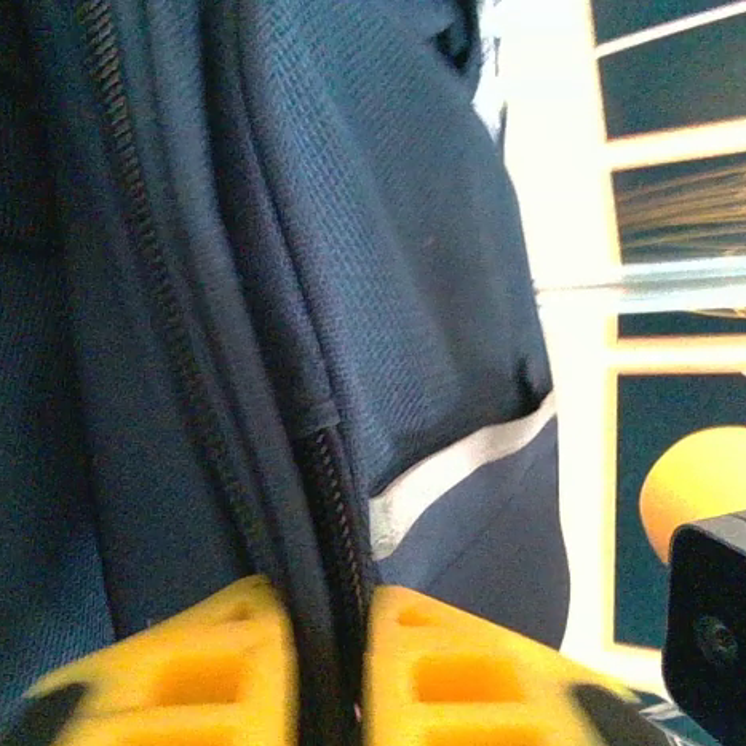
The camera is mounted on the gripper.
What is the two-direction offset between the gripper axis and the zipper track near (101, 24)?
It's 26 millimeters to the left and 78 millimeters up in the gripper's frame.
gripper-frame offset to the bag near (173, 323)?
Using the gripper's own axes, the move from the fingertips to the bag near (173, 323) is 19 millimeters to the left, 44 millimeters up and 6 millimeters forward.
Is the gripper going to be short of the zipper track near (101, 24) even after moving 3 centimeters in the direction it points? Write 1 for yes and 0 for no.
0
